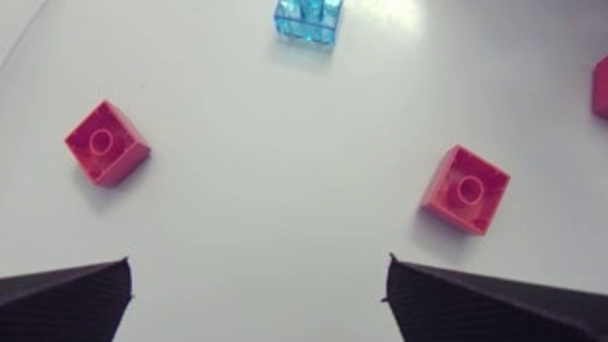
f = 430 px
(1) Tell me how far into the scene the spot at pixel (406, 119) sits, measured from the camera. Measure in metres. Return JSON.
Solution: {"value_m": 0.219}
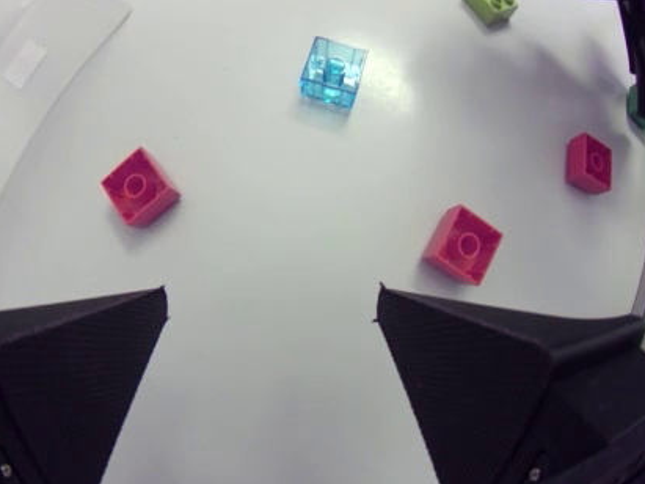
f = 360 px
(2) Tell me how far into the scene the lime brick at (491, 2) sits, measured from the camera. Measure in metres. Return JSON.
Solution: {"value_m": 0.194}
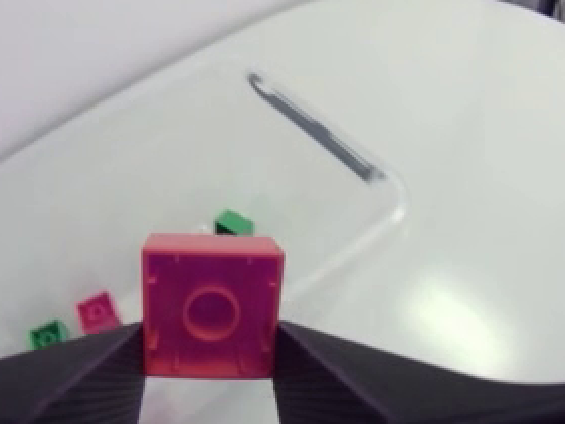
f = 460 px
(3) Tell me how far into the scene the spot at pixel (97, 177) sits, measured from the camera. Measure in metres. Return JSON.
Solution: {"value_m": 0.307}
